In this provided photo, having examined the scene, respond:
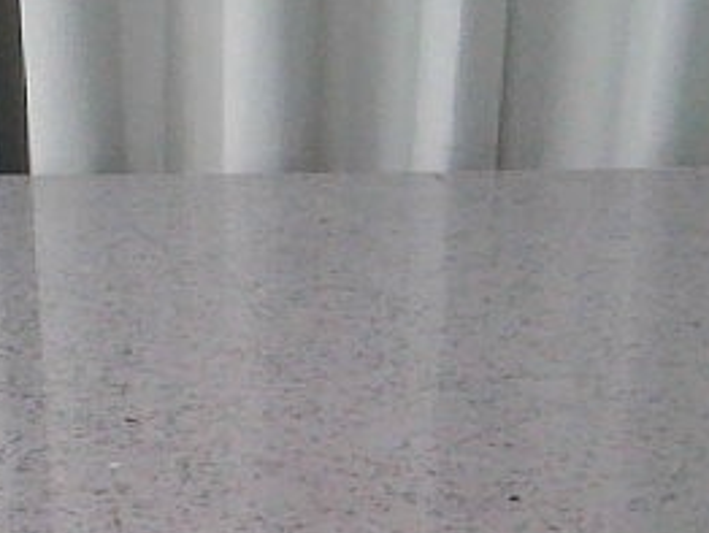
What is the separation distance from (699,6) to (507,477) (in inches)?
17.43

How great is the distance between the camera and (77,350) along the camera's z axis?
0.484 meters

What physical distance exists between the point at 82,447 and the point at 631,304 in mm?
247

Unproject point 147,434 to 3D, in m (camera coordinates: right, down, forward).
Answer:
(-0.065, 0.053, 0.414)

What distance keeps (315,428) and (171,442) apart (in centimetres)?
4.6

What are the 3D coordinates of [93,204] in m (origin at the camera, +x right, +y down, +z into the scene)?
(-0.137, -0.033, 0.695)

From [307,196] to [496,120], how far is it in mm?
131

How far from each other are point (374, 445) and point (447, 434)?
0.025 m

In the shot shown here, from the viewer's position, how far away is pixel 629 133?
78.2cm

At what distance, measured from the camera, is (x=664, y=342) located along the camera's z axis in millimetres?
511

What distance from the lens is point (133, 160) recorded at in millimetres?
783

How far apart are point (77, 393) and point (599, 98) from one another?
0.431 m

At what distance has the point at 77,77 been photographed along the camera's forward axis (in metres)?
0.757

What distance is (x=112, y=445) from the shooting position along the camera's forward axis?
1.333 feet

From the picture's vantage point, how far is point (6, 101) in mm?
769

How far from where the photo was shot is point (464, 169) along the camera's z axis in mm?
771

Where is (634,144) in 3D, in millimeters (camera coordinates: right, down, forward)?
(154, -67, 781)

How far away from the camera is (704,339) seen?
1.691 feet
